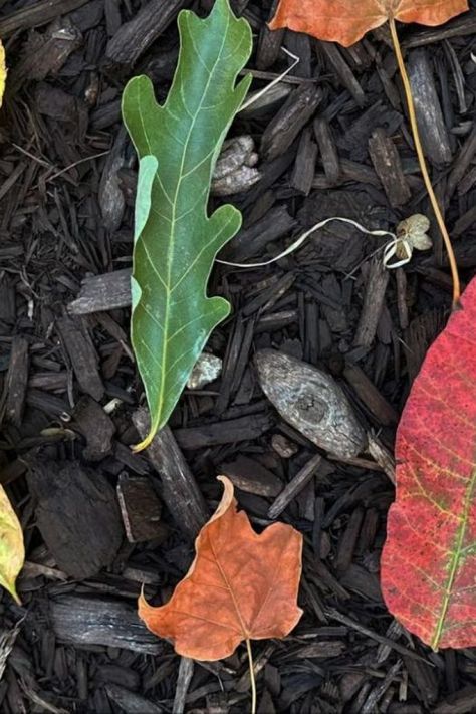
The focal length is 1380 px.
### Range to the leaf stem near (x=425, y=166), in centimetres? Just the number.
44.4

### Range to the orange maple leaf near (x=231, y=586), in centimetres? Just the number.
43.8

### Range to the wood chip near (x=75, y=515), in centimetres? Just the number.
44.6

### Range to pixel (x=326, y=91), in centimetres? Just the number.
44.8

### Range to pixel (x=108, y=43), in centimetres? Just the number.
44.7

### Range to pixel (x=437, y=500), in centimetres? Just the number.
42.6

